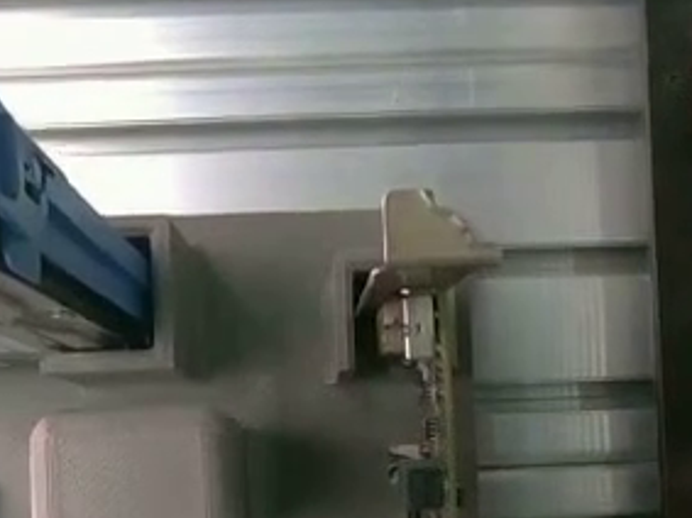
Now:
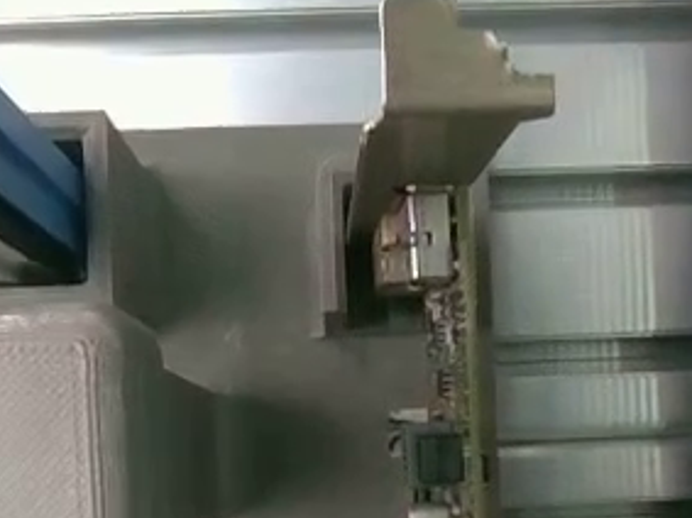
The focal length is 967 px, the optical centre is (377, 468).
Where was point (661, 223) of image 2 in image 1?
[610, 288]
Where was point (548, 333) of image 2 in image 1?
[520, 377]
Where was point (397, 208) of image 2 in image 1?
[395, 302]
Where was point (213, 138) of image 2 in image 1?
[246, 220]
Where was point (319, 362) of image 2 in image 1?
[332, 405]
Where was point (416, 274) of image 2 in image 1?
[409, 355]
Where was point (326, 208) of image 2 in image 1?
[340, 292]
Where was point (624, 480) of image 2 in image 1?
[580, 497]
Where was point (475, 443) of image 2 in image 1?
[452, 478]
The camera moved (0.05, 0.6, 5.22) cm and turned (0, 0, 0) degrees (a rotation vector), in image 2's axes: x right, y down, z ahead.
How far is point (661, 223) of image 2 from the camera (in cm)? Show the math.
Same point in image 1: (610, 288)
Lens distortion: small
Corrected for the turn = (610, 288) rotated by (0, 0, 0) degrees = (610, 288)
Parallax in y = 288 - 223 = 65 px
Pixels from centre = 288 - 468 = -180 px
Depth = (focal length * move down - pixels from centre * move ahead) / parallax = (967 * 0.6 - (-180) * 5.22) / 65 = (580.2 - (-939.6)) / 65 = 1519.8 / 65 = 23.4 cm
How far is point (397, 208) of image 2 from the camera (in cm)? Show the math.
Same point in image 1: (395, 302)
Lens distortion: small
Corrected for the turn = (395, 302) rotated by (0, 0, 0) degrees = (395, 302)
Parallax in y = 302 - 208 = 94 px
Pixels from centre = 302 - 468 = -166 px
Depth = (focal length * move down - pixels from centre * move ahead) / parallax = (967 * 0.6 - (-166) * 5.22) / 94 = (580.2 - (-866.52)) / 94 = 1446.72 / 94 = 15.4 cm
